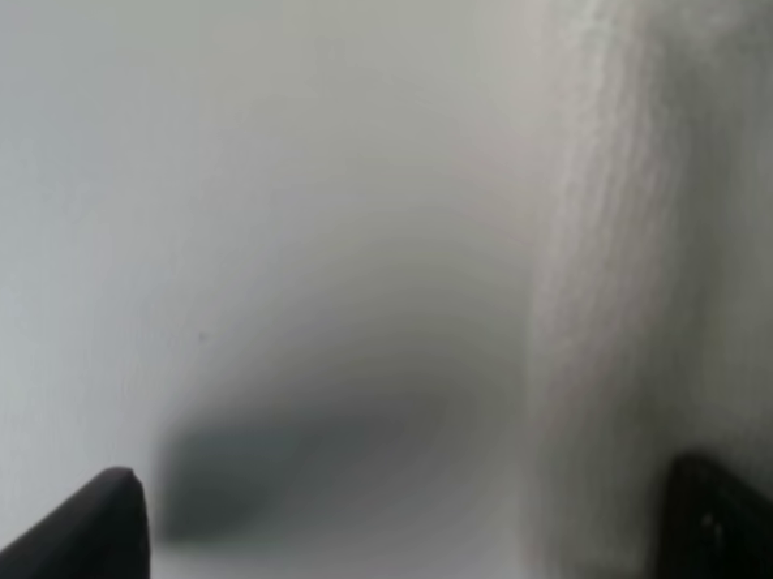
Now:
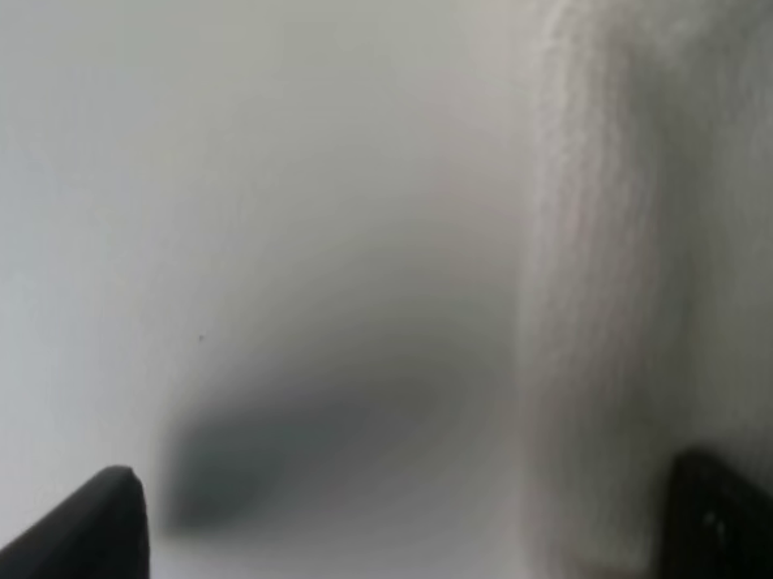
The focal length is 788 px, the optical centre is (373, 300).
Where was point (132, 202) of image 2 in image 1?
[129, 199]
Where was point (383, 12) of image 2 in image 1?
[389, 26]
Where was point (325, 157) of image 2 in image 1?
[324, 164]
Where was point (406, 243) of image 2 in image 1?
[399, 253]
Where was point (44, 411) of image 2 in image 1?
[28, 403]
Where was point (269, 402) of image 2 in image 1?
[255, 404]
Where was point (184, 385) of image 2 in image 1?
[171, 383]
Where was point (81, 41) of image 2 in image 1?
[88, 36]
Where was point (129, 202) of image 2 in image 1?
[126, 199]
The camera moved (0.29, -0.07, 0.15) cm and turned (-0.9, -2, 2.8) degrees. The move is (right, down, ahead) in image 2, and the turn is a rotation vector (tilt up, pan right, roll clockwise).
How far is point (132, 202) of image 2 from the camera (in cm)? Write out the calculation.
In image 1: (129, 199)
Lens distortion: small
Without the rotation = (129, 199) rotated by (0.9, 2, -2.8) degrees = (153, 199)
Disparity in x = 153 - 132 = 21 px
Pixels from centre = 153 - 373 = -220 px
Depth = (focal length * move right - pixels from centre * move ahead) / disparity = (788 * 0.29 - (-220) * 0.15) / 21 = (228.52 - (-33)) / 21 = 261.52 / 21 = 12.5 cm
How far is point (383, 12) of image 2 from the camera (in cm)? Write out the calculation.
In image 1: (389, 26)
Lens distortion: small
Without the rotation = (389, 26) rotated by (0.9, 2, -2.8) degrees = (403, 11)
Disparity in x = 403 - 383 = 20 px
Pixels from centre = 403 - 373 = 30 px
Depth = (focal length * move right - pixels from centre * move ahead) / disparity = (788 * 0.29 - 30 * 0.15) / 20 = (228.52 - 4.5) / 20 = 224.02 / 20 = 11.2 cm
